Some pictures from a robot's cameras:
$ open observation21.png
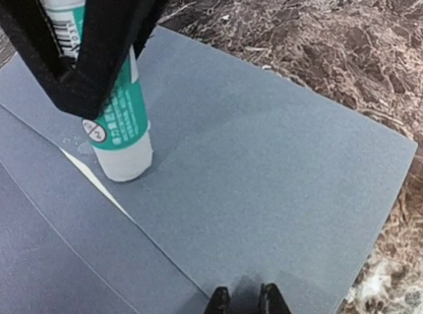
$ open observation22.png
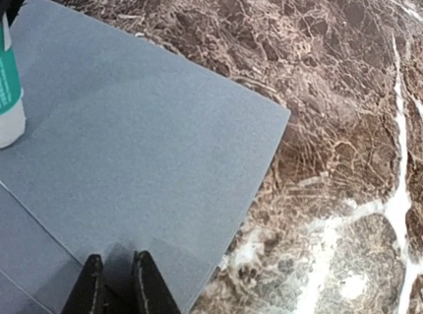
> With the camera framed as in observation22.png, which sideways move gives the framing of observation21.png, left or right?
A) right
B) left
B) left
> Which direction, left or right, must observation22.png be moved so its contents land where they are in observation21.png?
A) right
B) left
A) right
